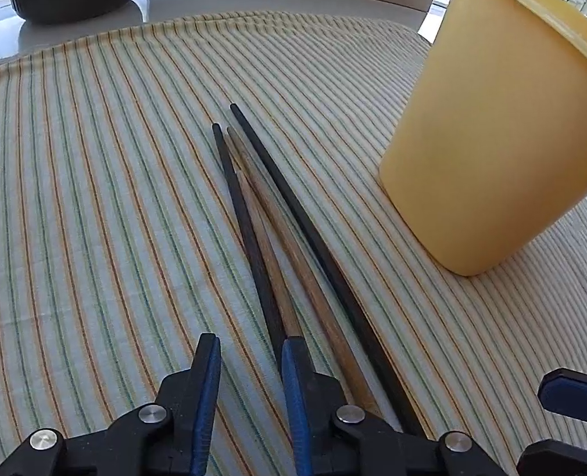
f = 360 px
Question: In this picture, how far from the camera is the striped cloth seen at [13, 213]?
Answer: 5.1 inches

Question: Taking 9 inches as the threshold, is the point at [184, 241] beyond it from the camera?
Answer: Nope

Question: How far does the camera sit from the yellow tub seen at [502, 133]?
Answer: 4.8 inches

